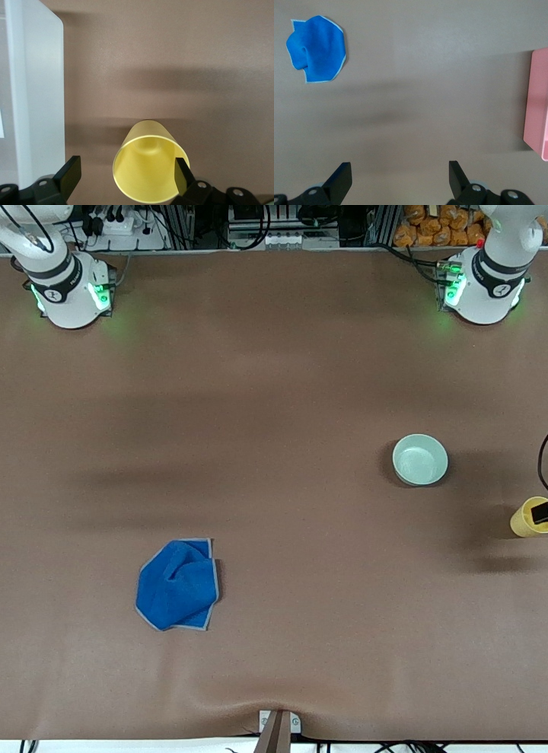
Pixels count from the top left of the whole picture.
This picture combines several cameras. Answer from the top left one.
<question>How far across, left or right, is the cup at pixel (x=148, y=171) from the jaws?
A. left 23 mm B. right 23 mm</question>
<answer>B</answer>
<question>tcp to the cup at pixel (x=148, y=171) along the approach axis, how far
A. 49 mm B. 19 mm C. 31 mm</question>
<answer>A</answer>
<question>How much should the hand move up or down, in its own frame, to line up with the cup at pixel (x=148, y=171)?
A. down 30 mm B. up 30 mm</question>
<answer>A</answer>
